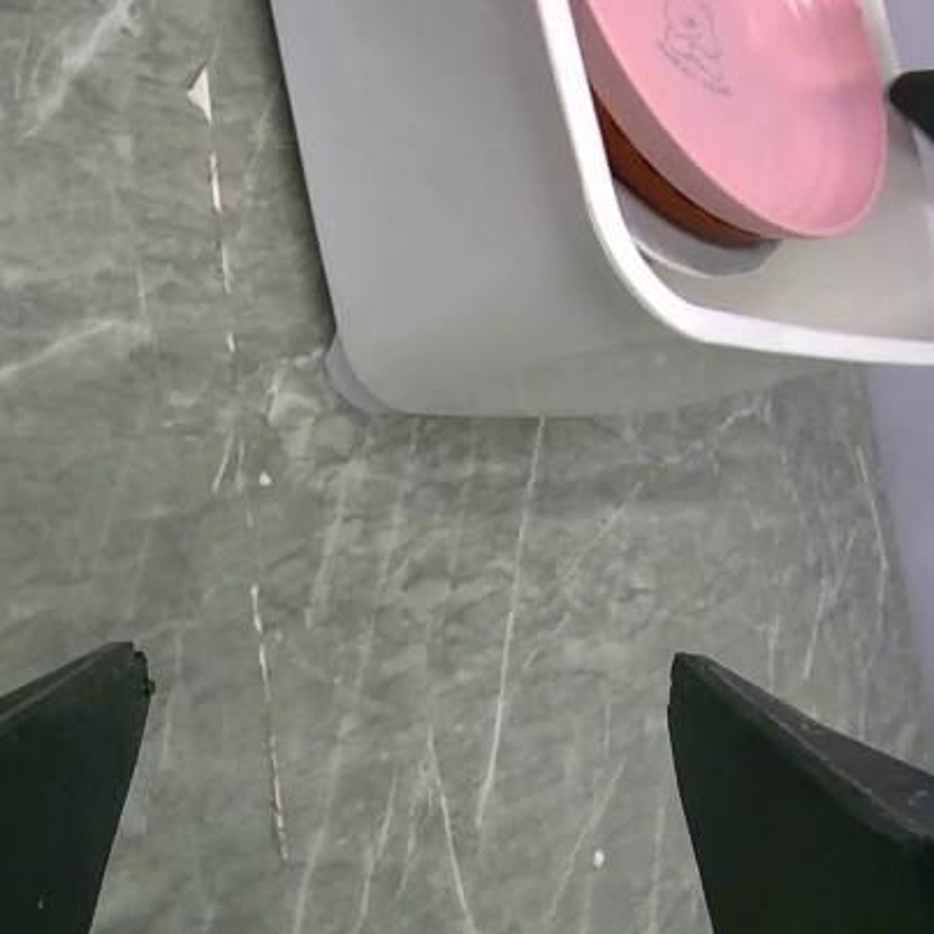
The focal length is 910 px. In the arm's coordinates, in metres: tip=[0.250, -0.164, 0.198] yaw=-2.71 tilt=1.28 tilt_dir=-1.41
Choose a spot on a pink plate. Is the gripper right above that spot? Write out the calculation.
Pink plate: at (752, 98)
Spot straight below the gripper: (30, 745)
Offset right in the picture ≈ 0.198 m
Offset up in the picture ≈ 0.268 m
Picture right, in the arm's axes = (cos(yaw), sin(yaw)) = (cos(-2.71), sin(-2.71)) = (-0.908, -0.418)
Picture up, in the arm's axes = (-sin(yaw), cos(yaw)) = (0.418, -0.908)
Move = offset right × picture right + offset up × picture up = 0.198 × (-0.908, -0.418) + 0.268 × (0.418, -0.908) = (-0.068, -0.326) m
New position = tip + move = (0.250, -0.164) + (-0.068, -0.326) = (0.182, -0.490) m
Distance to move = √((-0.068)² + (-0.326)²) = 0.333 m
Lined up (within 0.02 m)? 0.333 ≥ 0.02, so no
